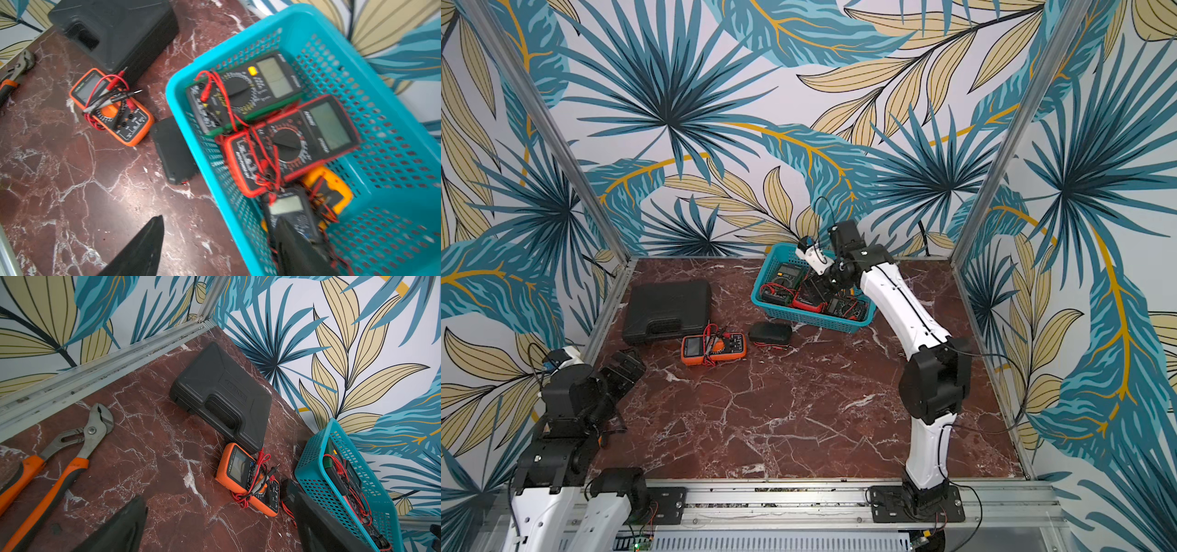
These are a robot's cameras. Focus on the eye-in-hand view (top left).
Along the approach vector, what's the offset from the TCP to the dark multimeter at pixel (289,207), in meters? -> 0.090 m.
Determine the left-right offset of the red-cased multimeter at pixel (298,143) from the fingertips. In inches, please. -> 4.5 in to the right.
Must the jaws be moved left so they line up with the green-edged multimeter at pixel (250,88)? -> No.
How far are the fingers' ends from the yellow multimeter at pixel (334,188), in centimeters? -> 23.3 cm.
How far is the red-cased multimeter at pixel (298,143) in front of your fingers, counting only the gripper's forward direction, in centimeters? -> 13.1 cm.
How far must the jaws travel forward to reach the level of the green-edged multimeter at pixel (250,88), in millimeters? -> 170 mm.
